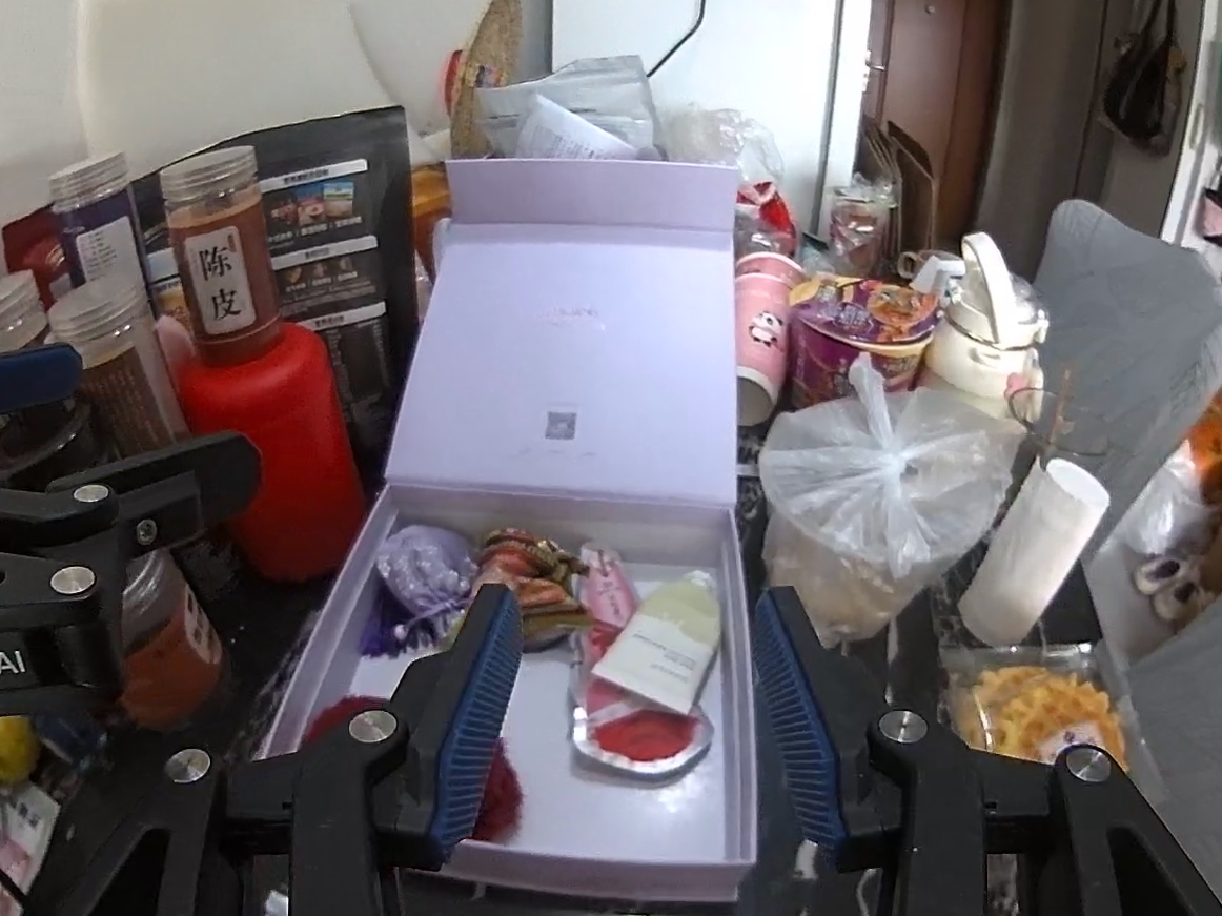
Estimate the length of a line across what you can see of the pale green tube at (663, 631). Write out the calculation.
True size ≈ 5.2 cm
Opposite edges: (632, 615), (715, 657)
Size in pixels = √((715 − 632)² + (657 − 615)²) = 93 px
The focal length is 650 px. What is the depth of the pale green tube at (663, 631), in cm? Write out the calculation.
Depth = focal length × true size ÷ size in pixels = 650 × 5.2 ÷ 93 = 36.3 cm
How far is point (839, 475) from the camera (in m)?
0.36
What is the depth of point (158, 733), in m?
0.28
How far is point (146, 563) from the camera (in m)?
0.25
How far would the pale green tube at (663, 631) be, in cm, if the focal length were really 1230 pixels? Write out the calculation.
Depth = focal length × true size ÷ size in pixels = 1230 × 5.2 ÷ 93 = 68.8 cm
